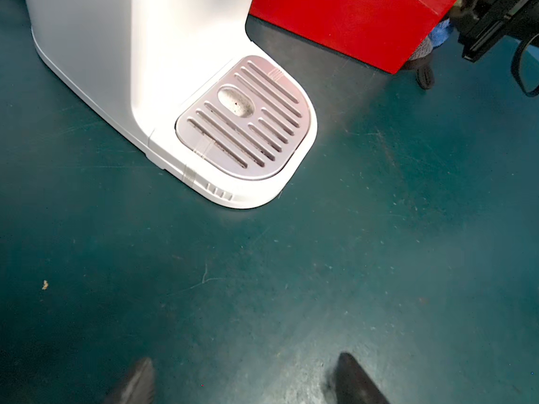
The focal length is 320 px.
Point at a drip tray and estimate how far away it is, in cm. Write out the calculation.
Location: (244, 127)
Edge pixels: (213, 85), (286, 163)
Size in pixels = sqrt((286 - 213)^2 + (163 - 85)^2) = 107 px
Actual size ≈ 6.7 cm
Depth = focal length * actual size / size in pixels = 320 * 6.7 / 107 = 20.0 cm
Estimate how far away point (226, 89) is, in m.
0.213
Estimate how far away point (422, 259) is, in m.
0.227
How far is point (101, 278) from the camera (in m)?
0.161
